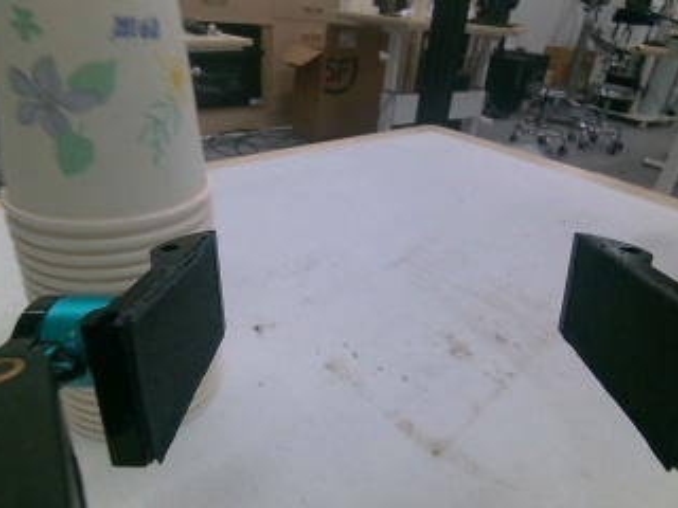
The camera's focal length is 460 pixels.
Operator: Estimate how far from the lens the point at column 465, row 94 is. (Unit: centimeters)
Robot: 258.0 cm.
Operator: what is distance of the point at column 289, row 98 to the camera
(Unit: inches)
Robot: 118.1 in.
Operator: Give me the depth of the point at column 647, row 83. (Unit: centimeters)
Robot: 390.8 cm.
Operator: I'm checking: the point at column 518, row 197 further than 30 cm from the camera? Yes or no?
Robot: Yes.
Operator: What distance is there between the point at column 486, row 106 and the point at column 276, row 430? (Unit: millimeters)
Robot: 4023 mm.
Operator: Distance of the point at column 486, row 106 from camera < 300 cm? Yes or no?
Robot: No.
